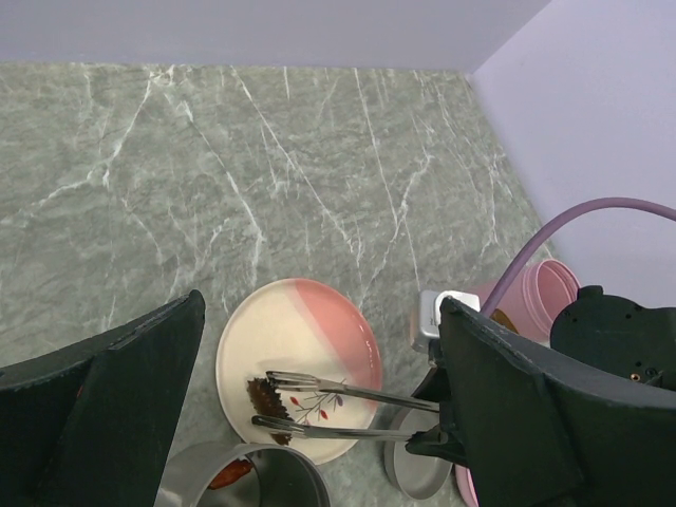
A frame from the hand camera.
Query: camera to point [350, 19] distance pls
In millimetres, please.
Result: 621 millimetres.
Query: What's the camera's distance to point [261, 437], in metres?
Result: 0.426 metres.
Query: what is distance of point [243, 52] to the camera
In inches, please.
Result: 23.2 inches.
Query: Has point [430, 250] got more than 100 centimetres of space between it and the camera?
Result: Nope.
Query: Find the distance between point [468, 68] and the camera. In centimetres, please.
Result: 93.2 centimetres.
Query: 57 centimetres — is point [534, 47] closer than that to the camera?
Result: Nope.
